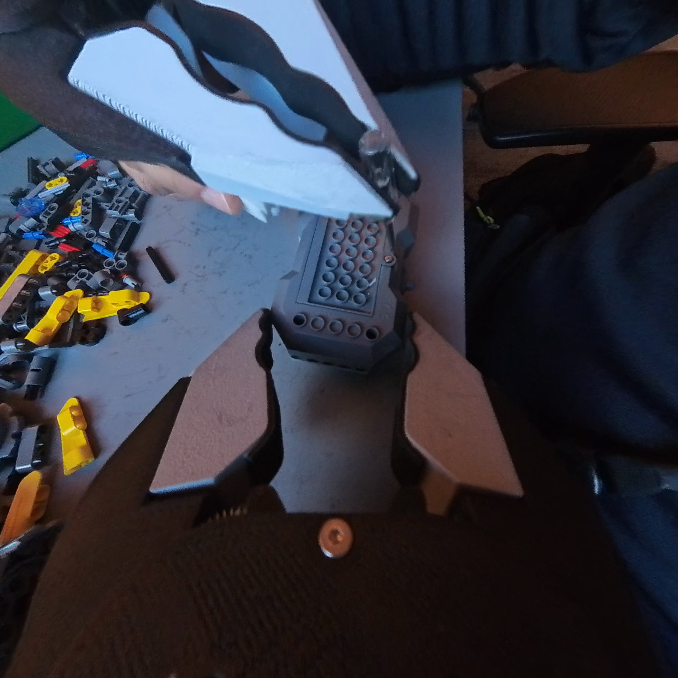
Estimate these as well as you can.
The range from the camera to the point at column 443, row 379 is 9.0 cm.
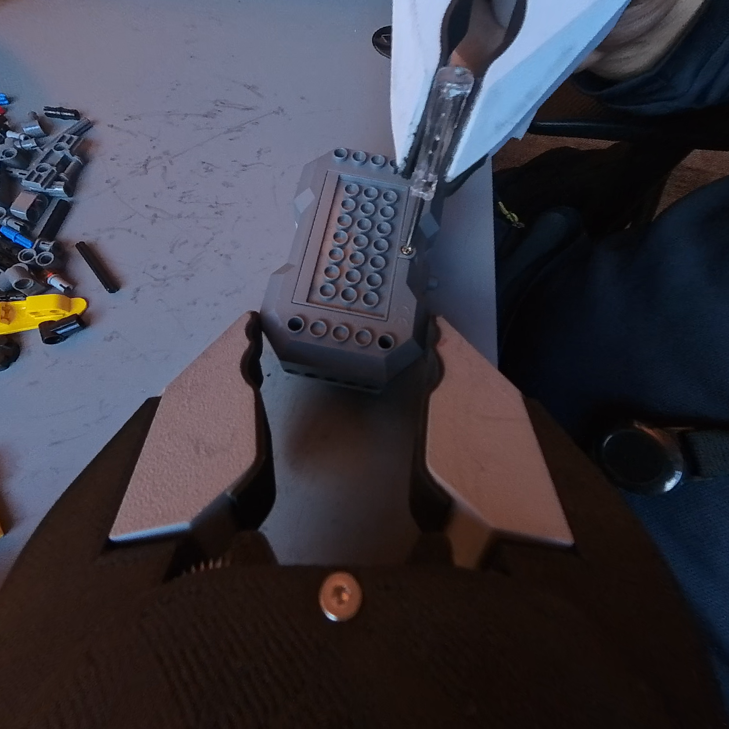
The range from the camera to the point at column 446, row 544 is 6.1 cm.
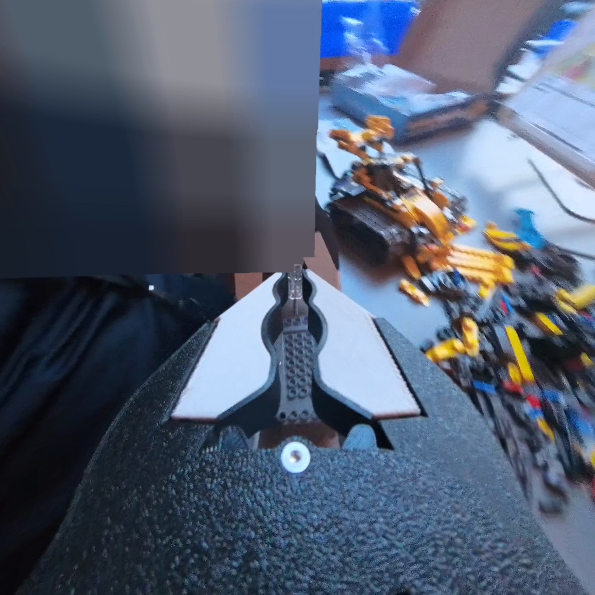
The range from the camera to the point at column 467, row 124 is 56.8 cm.
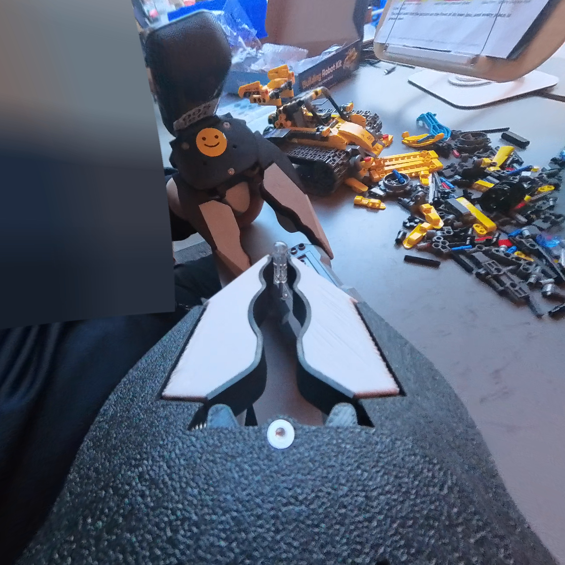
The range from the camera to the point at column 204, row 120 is 20.4 cm.
